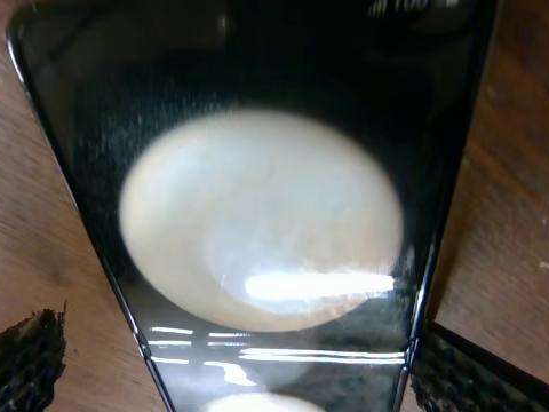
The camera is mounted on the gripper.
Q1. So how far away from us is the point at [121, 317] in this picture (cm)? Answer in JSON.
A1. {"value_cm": 10.8}

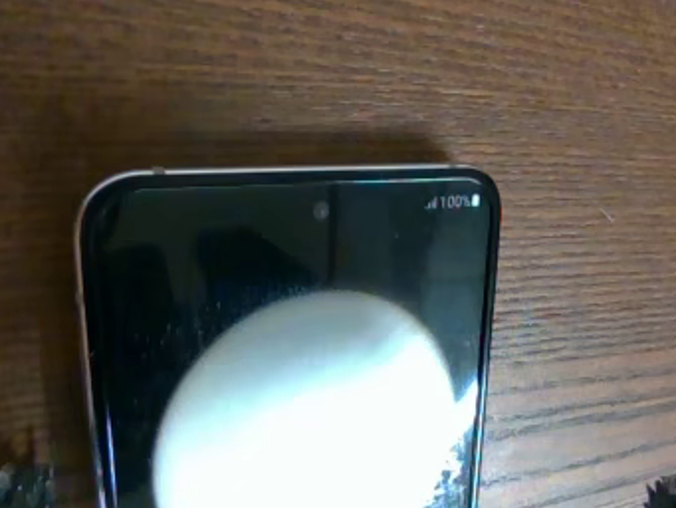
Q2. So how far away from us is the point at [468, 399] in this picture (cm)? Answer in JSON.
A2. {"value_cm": 12.0}

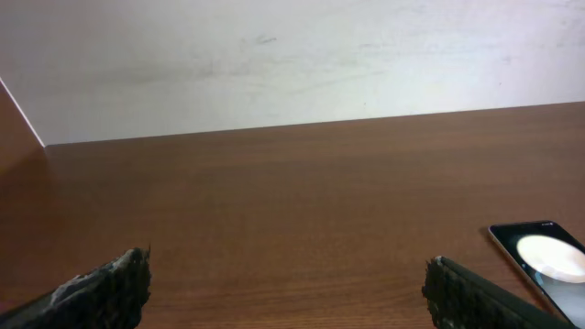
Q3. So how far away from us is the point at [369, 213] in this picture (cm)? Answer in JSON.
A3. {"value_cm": 37.0}

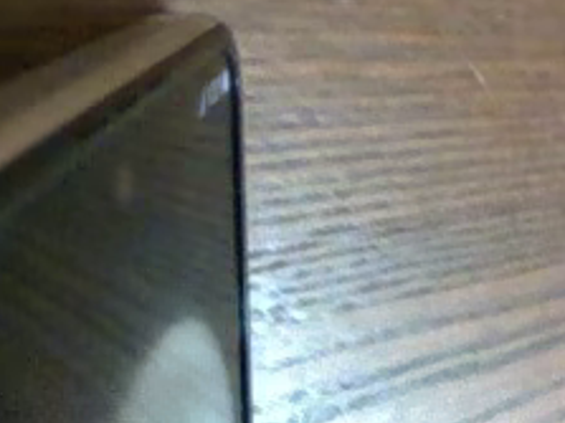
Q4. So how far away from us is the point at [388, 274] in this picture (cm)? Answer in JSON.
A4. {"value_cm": 11.8}

